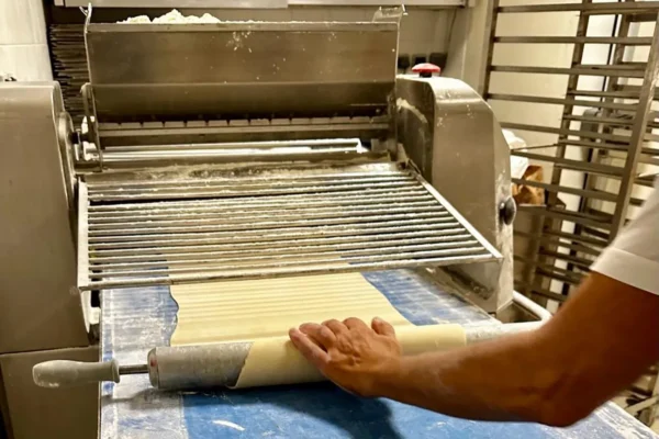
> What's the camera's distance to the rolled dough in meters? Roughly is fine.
about 1.3 meters
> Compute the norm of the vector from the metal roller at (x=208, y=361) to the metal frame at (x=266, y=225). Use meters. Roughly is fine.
about 0.4 meters
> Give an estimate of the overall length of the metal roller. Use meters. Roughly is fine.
about 0.6 meters
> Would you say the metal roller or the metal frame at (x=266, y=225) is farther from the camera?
the metal frame
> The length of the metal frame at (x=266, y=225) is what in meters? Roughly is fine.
about 0.6 meters
